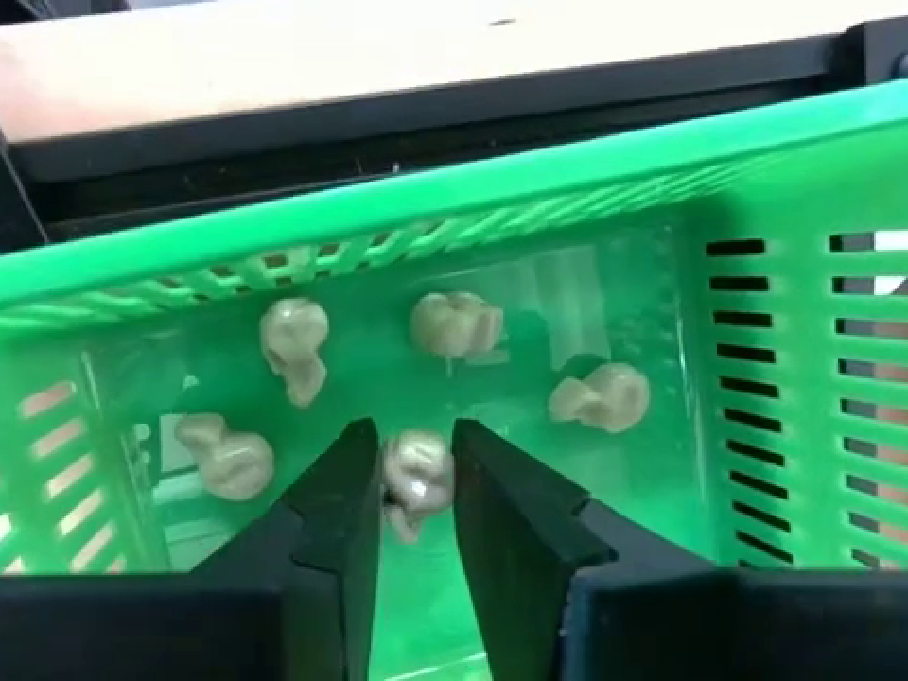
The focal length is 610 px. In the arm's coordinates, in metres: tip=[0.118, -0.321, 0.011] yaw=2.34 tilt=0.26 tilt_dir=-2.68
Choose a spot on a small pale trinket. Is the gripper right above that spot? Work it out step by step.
Small pale trinket: at (415, 471)
Spot straight below the gripper: (425, 444)
Gap right in the picture: about -0.003 m
Gap up in the picture: about -0.003 m
Picture right, in the arm's axes = (cos(yaw), sin(yaw)) = (cos(2.34), sin(2.34)) = (-0.696, 0.718)
Picture up, in the arm's axes = (-sin(yaw), cos(yaw)) = (-0.718, -0.696)
Move = gap right * picture right + gap up * picture up = -0.003 * (-0.696, 0.718) + (-0.003) * (-0.718, -0.696) = (0.004, 0.000) m
Goal = tip + move = (0.118, -0.321) + (0.004, 0.000) = (0.122, -0.321) m
Distance to move = sqrt(0.004^2 + 0.000^2) = 0.004 m
Lined up (within 0.02 m)? 0.004 < 0.02, so yes
